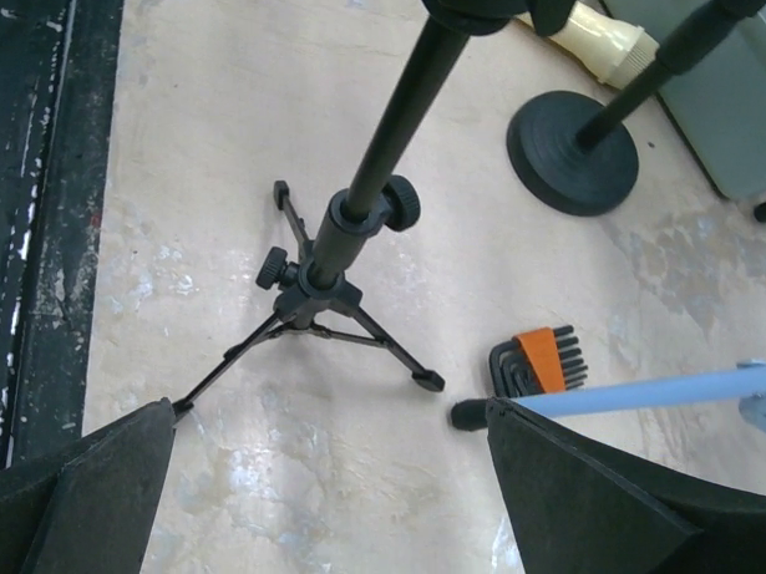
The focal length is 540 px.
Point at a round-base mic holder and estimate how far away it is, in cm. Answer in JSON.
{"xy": [579, 181], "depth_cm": 40.9}
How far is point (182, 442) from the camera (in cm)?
30.6
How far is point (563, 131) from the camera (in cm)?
42.0
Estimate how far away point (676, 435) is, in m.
0.371
